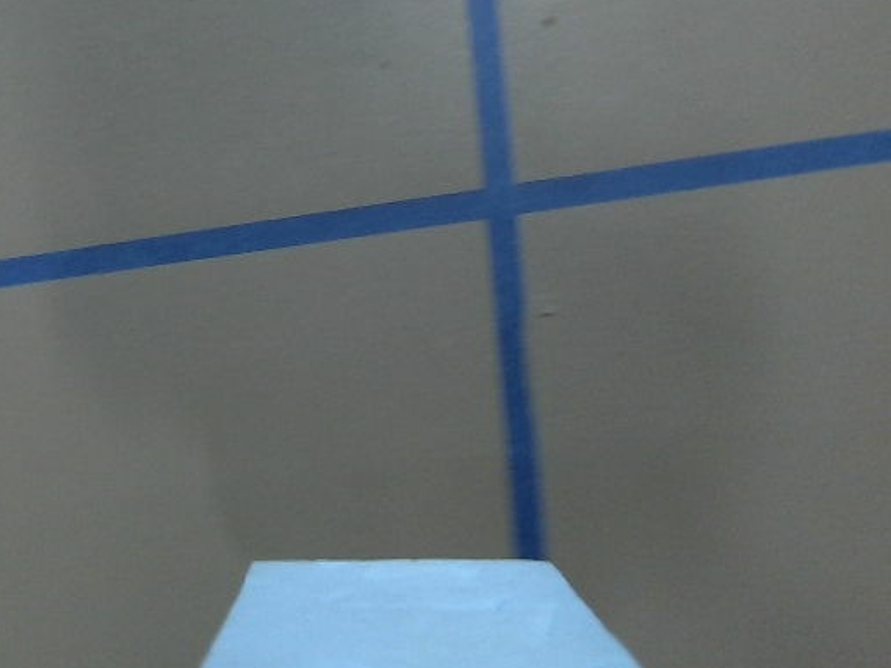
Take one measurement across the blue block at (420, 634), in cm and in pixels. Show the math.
Physical span ≈ 5.8 cm
Edge pixels: (220, 634), (609, 634)
Span in the image = 609 - 220 = 389 px
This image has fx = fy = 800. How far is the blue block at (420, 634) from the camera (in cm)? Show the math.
Distance = focal length · physical span / span in the image = 800 · 5.8 / 389 = 11.9 cm
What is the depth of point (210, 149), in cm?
27.7
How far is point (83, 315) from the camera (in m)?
0.278
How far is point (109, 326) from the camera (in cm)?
27.6
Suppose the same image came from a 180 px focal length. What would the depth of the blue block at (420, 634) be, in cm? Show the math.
Distance = focal length · physical span / span in the image = 180 · 5.8 / 389 = 2.7 cm
